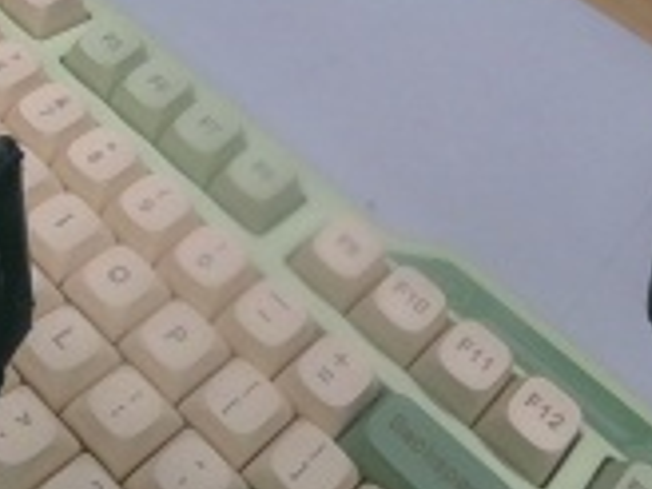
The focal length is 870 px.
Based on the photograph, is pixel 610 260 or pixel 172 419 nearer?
pixel 172 419

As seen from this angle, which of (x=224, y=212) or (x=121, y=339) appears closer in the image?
(x=121, y=339)

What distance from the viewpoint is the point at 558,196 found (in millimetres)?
307

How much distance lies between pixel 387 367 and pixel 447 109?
148 millimetres

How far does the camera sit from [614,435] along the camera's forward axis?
20.4 centimetres

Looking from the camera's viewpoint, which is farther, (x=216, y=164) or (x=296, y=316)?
(x=216, y=164)

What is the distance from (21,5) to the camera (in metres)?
0.230

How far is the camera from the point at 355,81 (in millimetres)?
314

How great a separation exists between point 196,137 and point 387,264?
0.186ft

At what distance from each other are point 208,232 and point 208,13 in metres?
0.142

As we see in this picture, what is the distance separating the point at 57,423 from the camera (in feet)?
0.542

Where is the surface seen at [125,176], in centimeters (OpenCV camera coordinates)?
(-4.8, -1.6, 20.4)

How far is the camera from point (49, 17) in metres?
0.231

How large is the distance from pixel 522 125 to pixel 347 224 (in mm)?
143

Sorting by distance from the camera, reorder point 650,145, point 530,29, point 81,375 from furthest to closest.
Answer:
point 530,29 → point 650,145 → point 81,375

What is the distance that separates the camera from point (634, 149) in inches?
13.41

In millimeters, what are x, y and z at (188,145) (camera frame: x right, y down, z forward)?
(-34, -25, 213)

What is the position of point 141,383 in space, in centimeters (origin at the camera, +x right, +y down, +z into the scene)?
(-3.7, 2.8, 17.5)

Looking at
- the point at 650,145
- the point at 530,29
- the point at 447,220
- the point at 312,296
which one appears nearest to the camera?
the point at 312,296

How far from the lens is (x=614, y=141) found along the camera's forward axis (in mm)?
340

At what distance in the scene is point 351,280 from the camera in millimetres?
202

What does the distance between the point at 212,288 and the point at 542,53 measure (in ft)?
0.752

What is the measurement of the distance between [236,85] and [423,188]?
0.072 m
